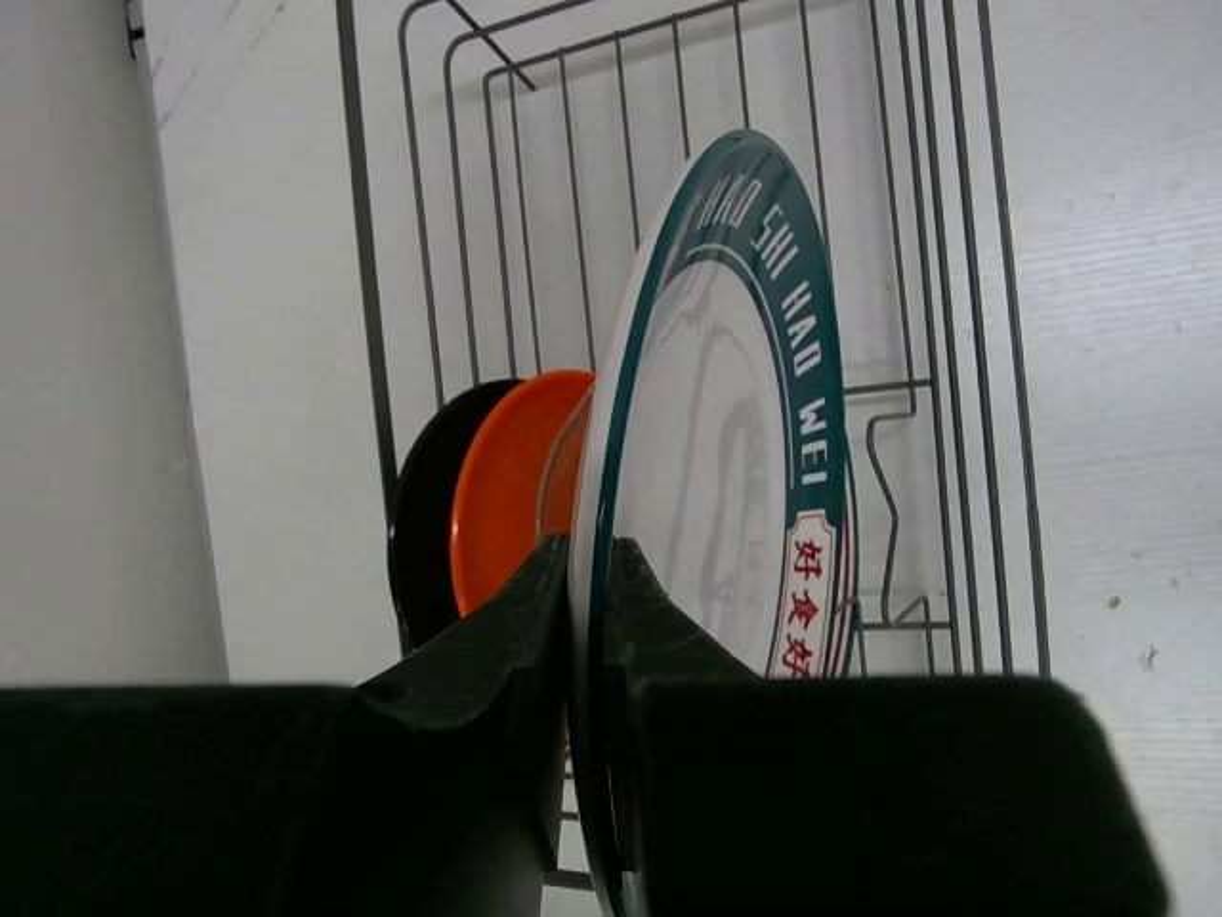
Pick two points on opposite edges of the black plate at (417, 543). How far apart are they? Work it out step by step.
Physical size ≈ 10.5 cm
Opposite edges: (406, 635), (468, 391)
Size in pixels = sqrt((468 - 406)^2 + (635 - 391)^2) = 252 px
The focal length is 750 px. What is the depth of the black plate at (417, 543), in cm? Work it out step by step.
Depth = focal length * physical size / size in pixels = 750 * 10.5 / 252 = 31.2 cm
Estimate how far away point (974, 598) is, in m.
0.345
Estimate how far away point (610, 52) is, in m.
0.393
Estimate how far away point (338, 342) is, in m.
0.462
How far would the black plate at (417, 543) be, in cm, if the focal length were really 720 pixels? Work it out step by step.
Depth = focal length * physical size / size in pixels = 720 * 10.5 / 252 = 30.0 cm
